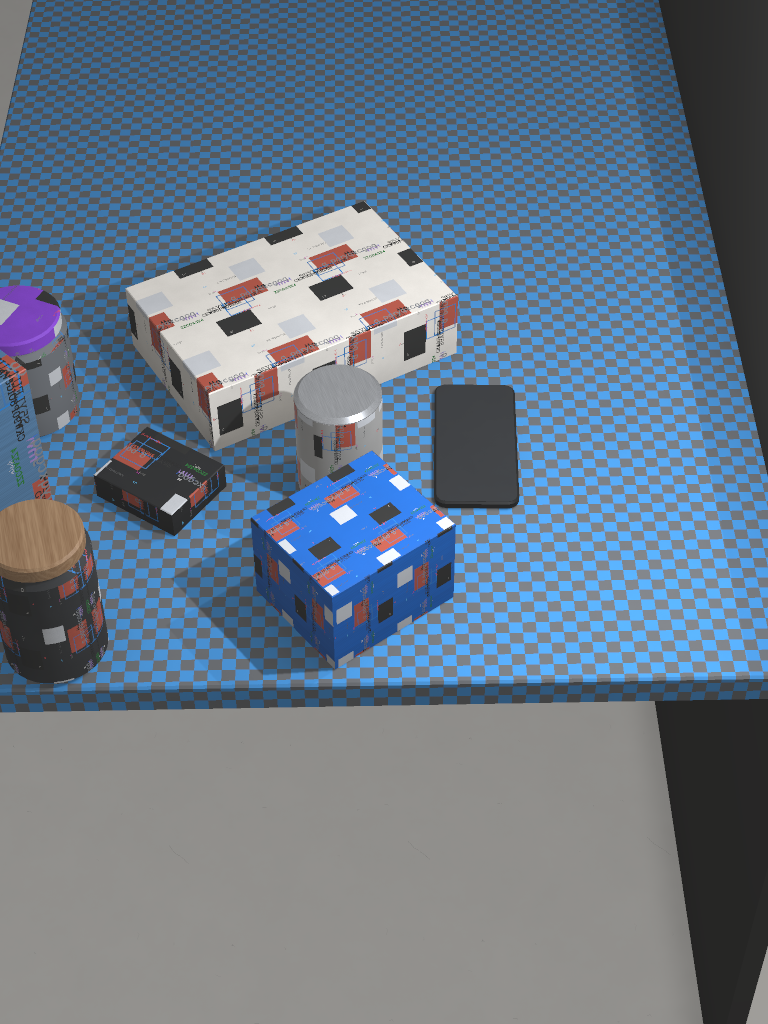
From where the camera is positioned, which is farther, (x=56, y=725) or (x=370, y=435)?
(x=56, y=725)

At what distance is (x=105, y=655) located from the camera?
145.7 centimetres

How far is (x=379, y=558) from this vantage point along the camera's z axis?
4.618ft

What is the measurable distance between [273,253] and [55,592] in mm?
480

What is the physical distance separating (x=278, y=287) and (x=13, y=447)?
344 millimetres

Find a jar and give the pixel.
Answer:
(49, 593)

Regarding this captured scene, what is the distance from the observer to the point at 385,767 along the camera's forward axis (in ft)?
7.193

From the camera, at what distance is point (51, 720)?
88.40 inches

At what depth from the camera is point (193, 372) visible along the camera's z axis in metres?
1.586

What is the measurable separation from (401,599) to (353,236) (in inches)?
16.93

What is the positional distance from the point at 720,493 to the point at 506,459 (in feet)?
0.618

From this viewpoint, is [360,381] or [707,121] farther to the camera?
[707,121]

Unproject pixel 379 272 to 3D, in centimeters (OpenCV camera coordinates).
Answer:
(-0.4, -22.2, 168.0)

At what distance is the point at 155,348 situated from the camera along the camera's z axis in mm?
1656

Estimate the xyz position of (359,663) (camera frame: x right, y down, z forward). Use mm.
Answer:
(-20, 121, 1449)

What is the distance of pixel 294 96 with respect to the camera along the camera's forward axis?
200.5cm

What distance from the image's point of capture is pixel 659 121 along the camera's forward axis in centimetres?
196.6

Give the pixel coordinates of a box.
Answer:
(160,480)

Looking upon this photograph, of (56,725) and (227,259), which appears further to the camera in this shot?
(56,725)
